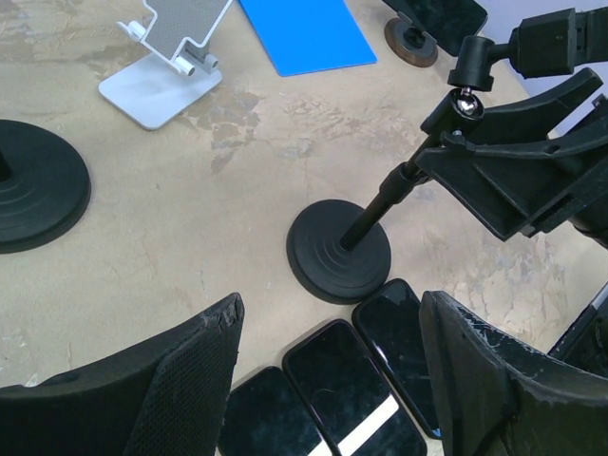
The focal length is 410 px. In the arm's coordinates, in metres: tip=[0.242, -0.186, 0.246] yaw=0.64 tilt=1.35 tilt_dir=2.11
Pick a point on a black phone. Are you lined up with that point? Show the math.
Black phone: at (270, 427)
Spot straight below the gripper: (235, 385)
Offset right in the image ≈ 0.030 m
Offset up in the image ≈ -0.031 m
Image right, in the arm's axes = (cos(yaw), sin(yaw)) = (cos(0.64), sin(0.64)) = (0.802, 0.597)
Image up, in the arm's axes = (-sin(yaw), cos(yaw)) = (-0.597, 0.802)
Move = offset right × image right + offset up × image up = 0.030 × (0.802, 0.597) + (-0.031) × (-0.597, 0.802) = (0.043, -0.007) m
Goal = tip + move = (0.242, -0.186) + (0.043, -0.007) = (0.285, -0.193) m
Length of the move = √(0.043² + (-0.007)²) = 0.044 m
Lined up (within 0.02 m)? 0.044 ≥ 0.02, so no
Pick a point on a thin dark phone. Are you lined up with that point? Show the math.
Thin dark phone: at (368, 427)
Spot straight below the gripper: (235, 385)
Offset right in the image ≈ 0.116 m
Offset up in the image ≈ -0.028 m
Image right, in the arm's axes = (cos(yaw), sin(yaw)) = (cos(0.64), sin(0.64)) = (0.802, 0.597)
Image up, in the arm's axes = (-sin(yaw), cos(yaw)) = (-0.597, 0.802)
Move = offset right × image right + offset up × image up = 0.116 × (0.802, 0.597) + (-0.028) × (-0.597, 0.802) = (0.110, 0.047) m
Goal = tip + move = (0.242, -0.186) + (0.110, 0.047) = (0.352, -0.139) m
Length of the move = √(0.110² + 0.047²) = 0.120 m
Lined up (within 0.02 m)? 0.120 ≥ 0.02, so no
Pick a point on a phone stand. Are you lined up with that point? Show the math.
Phone stand: at (158, 85)
Spot straight below the gripper: (235, 385)
Offset right in the image ≈ -0.118 m
Offset up in the image ≈ 0.274 m
Image right, in the arm's axes = (cos(yaw), sin(yaw)) = (cos(0.64), sin(0.64)) = (0.802, 0.597)
Image up, in the arm's axes = (-sin(yaw), cos(yaw)) = (-0.597, 0.802)
Move = offset right × image right + offset up × image up = -0.118 × (0.802, 0.597) + 0.274 × (-0.597, 0.802) = (-0.258, 0.149) m
Goal = tip + move = (0.242, -0.186) + (-0.258, 0.149) = (-0.016, -0.037) m
Length of the move = √((-0.258)² + 0.149²) = 0.298 m
Lined up (within 0.02 m)? 0.298 ≥ 0.02, so no
